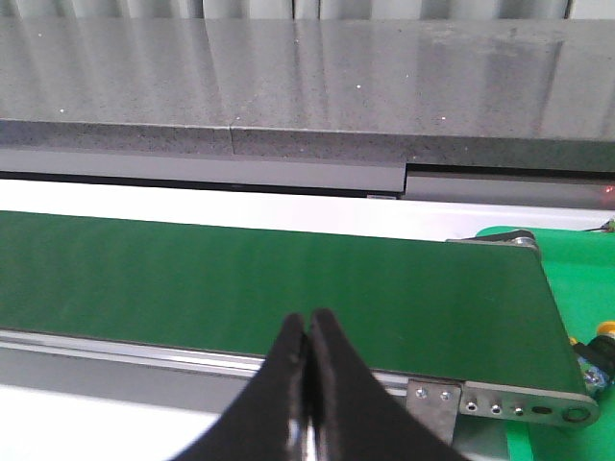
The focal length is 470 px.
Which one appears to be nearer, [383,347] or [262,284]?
[383,347]

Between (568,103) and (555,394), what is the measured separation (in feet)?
1.531

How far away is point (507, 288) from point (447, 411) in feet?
0.378

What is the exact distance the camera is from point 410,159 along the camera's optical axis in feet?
1.916

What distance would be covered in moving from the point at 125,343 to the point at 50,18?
114.0 cm

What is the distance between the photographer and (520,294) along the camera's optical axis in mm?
373

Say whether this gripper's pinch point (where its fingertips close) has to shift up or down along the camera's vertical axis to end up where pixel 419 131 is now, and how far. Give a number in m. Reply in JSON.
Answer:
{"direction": "up", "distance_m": 0.139}

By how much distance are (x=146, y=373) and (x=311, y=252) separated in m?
0.176

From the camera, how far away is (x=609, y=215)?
1.902ft

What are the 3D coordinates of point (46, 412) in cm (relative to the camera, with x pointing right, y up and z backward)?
(-20.5, -15.4, -38.0)

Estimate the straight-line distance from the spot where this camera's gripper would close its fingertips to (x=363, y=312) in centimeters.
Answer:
25.1

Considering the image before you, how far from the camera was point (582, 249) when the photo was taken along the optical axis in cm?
49.3

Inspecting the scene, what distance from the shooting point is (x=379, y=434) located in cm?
6.6

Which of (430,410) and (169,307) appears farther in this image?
(169,307)

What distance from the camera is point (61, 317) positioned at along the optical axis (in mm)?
367

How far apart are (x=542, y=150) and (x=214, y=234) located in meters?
0.385

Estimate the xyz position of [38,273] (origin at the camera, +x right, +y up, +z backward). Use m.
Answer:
(-0.229, -0.047, -0.412)

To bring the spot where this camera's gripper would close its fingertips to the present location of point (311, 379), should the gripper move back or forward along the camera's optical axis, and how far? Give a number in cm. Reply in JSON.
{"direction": "back", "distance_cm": 2.6}

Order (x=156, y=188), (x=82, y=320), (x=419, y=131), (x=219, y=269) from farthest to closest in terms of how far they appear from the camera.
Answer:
(x=156, y=188)
(x=419, y=131)
(x=219, y=269)
(x=82, y=320)

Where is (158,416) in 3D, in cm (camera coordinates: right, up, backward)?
(-11.5, -15.5, -37.5)

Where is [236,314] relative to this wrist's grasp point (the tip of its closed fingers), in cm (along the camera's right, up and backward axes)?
(-5.5, -4.1, -24.8)

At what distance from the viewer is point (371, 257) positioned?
41.4cm

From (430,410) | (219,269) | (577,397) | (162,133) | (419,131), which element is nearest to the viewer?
(577,397)

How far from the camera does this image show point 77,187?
66.3 cm

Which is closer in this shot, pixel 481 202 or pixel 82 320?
pixel 82 320

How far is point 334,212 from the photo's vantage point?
607mm

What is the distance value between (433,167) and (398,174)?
0.153 feet
